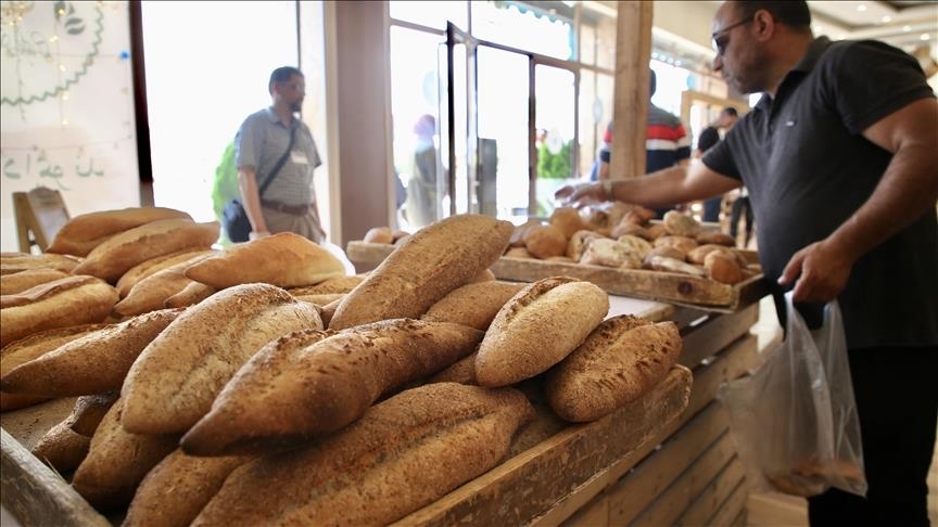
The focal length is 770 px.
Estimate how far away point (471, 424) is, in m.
0.732
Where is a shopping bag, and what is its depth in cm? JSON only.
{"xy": [799, 413], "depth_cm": 148.1}
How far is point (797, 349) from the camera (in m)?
1.468
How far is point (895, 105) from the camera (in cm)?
137.6
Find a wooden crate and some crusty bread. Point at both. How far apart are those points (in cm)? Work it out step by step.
Wooden crate: pixel (603, 278), depth ≈ 152.9 cm
Crusty bread: pixel (321, 382), depth ≈ 65.6 cm
Offset across the image ≈ 40.1 cm
Depth offset = 152.9 - 65.6 = 87.3 cm
Total distance = √(offset across the image² + depth offset²) = √(40.1² + 87.3²) = 96.1 cm
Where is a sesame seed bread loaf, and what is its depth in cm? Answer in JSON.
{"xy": [205, 354], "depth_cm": 72.1}
